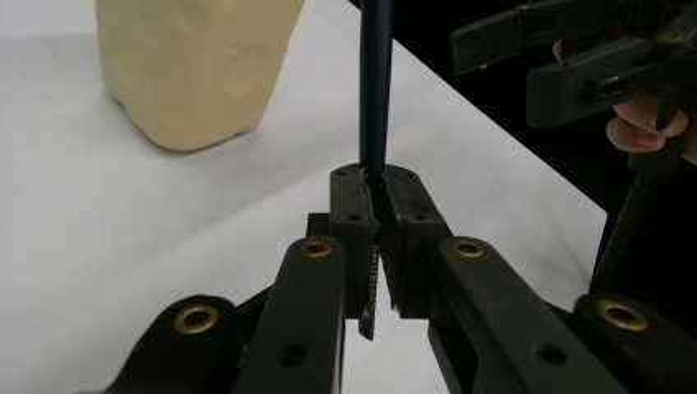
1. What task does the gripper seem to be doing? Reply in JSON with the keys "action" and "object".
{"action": "holding", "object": "dark pencil or pen"}
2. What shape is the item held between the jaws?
Long, thin and straight
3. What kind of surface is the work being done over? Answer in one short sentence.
It is being done over a plain white surface.
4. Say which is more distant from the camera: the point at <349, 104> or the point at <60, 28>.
The point at <349, 104>.
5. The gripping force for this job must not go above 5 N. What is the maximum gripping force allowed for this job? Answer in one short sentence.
The maximum gripping force allowed is 5 N.
